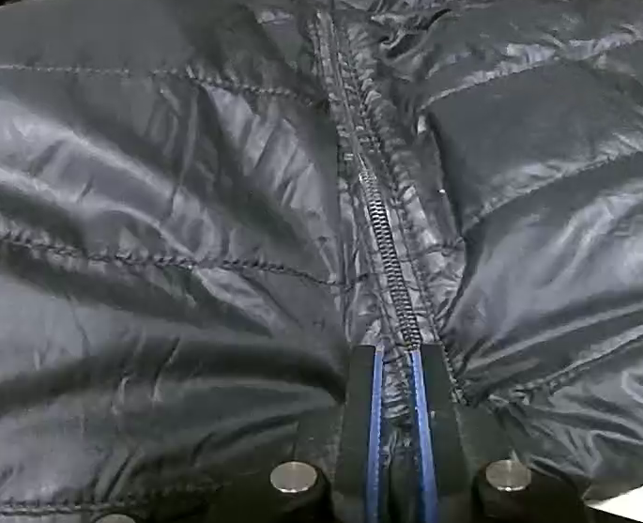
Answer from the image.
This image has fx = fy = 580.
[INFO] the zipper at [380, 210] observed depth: 14.1 cm
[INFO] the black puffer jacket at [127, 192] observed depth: 12.9 cm
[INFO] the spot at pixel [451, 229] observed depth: 13.7 cm
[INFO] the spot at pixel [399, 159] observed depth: 14.9 cm
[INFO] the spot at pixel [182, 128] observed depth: 14.1 cm
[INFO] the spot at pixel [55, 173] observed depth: 12.6 cm
